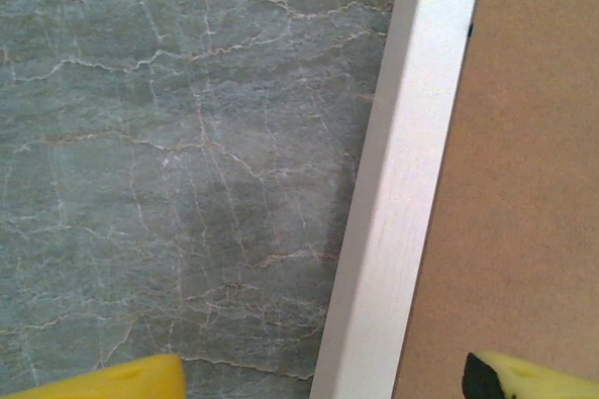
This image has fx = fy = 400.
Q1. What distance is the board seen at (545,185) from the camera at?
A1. 14.8 centimeters, roughly.

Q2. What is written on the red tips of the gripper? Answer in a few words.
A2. The tips are yellow, with no visible writing.

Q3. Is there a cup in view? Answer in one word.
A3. No

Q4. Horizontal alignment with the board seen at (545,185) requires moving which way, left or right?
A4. I'd say right.

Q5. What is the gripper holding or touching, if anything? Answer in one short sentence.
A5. The gripper doesn't appear to be holding anything.

